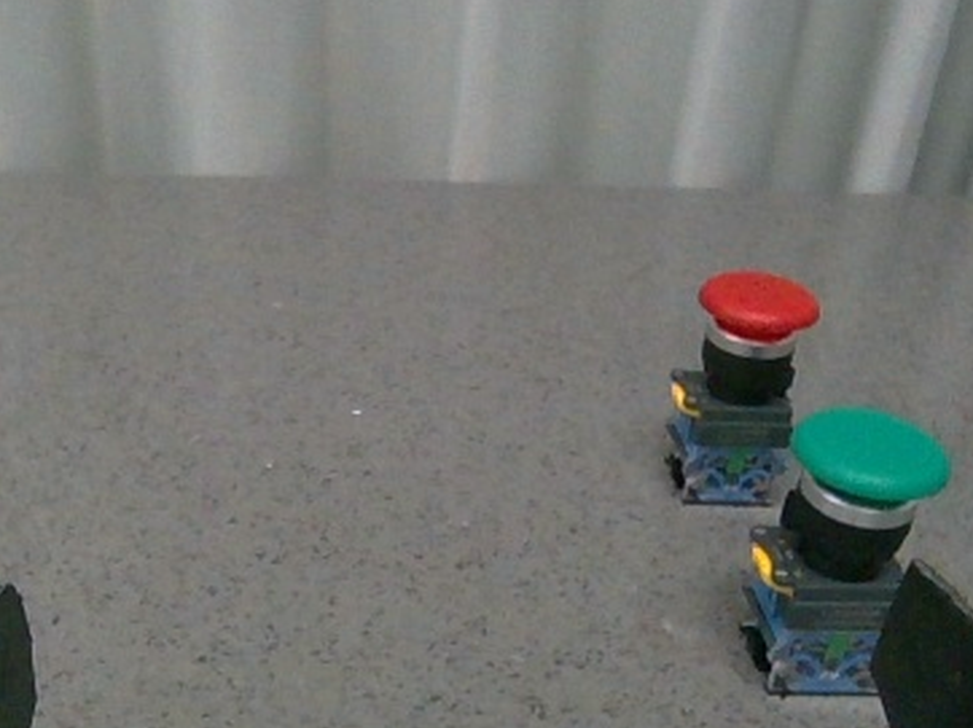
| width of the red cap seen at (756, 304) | 3.5 cm |
